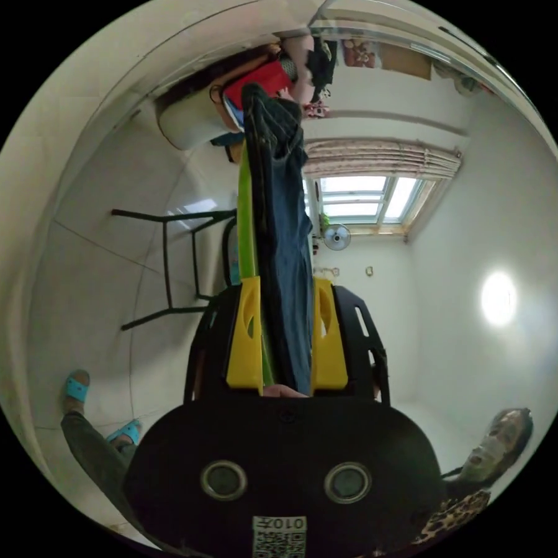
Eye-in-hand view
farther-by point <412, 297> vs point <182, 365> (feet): 7
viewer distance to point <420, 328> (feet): 10
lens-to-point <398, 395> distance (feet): 10
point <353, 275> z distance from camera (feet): 12
